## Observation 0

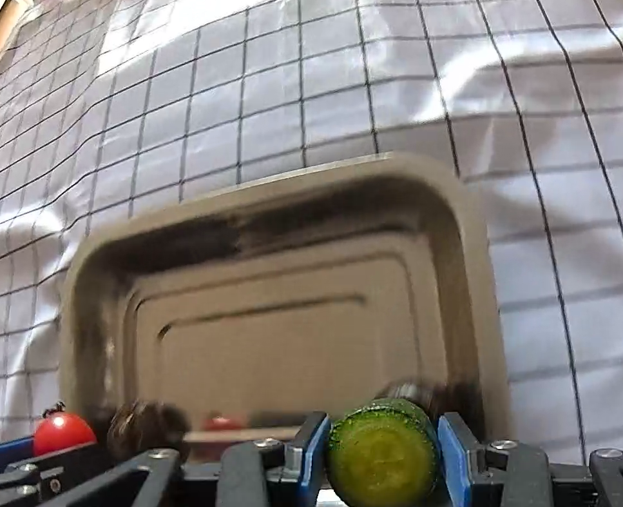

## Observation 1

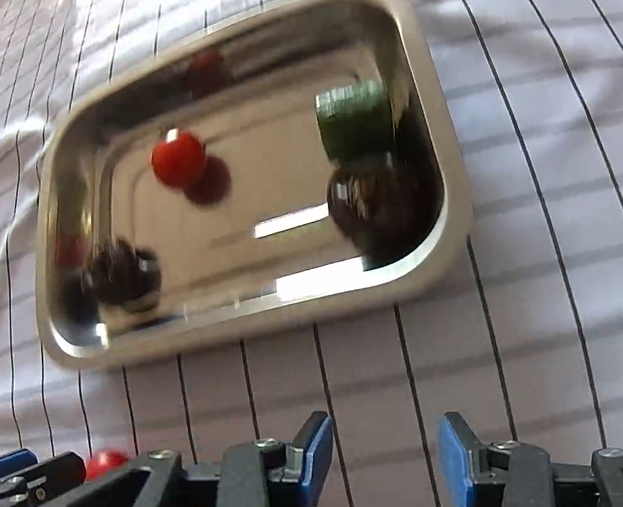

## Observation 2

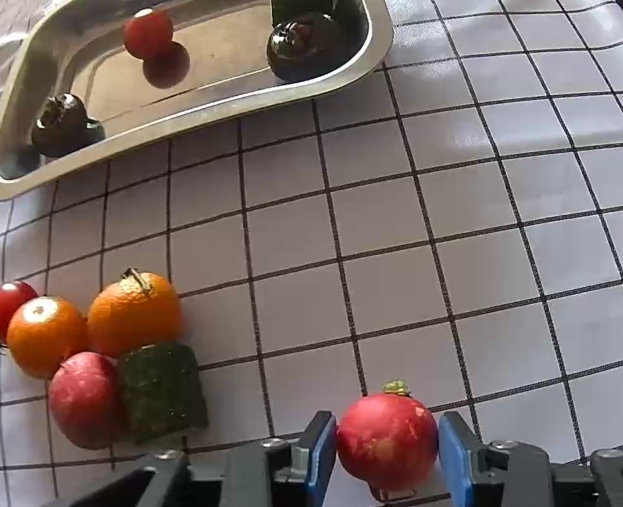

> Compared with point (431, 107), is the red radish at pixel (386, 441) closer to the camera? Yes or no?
yes
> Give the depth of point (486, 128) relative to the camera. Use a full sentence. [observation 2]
The distance between the camera and point (486, 128) comes out to 224 mm.
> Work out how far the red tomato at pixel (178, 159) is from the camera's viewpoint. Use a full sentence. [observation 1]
In camera coordinates, the red tomato at pixel (178, 159) has a depth of 263 mm.
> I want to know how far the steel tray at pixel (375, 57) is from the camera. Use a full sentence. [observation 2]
The picture puts the steel tray at pixel (375, 57) at a depth of 213 mm.
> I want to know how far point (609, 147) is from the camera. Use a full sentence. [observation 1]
Point (609, 147) lies at roughly 210 mm from the camera.
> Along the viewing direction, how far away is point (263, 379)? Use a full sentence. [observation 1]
The distance between the lens and point (263, 379) is 239 mm.
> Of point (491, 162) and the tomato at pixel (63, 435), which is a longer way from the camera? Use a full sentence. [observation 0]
Of point (491, 162) and the tomato at pixel (63, 435), the camera is farther from point (491, 162).
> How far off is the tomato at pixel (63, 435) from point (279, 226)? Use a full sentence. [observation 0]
Between point (279, 226) and the tomato at pixel (63, 435), the distance is 155 mm.
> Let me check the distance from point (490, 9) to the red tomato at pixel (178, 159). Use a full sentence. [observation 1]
In the real scene, point (490, 9) and the red tomato at pixel (178, 159) are separated by 204 mm, point to point.
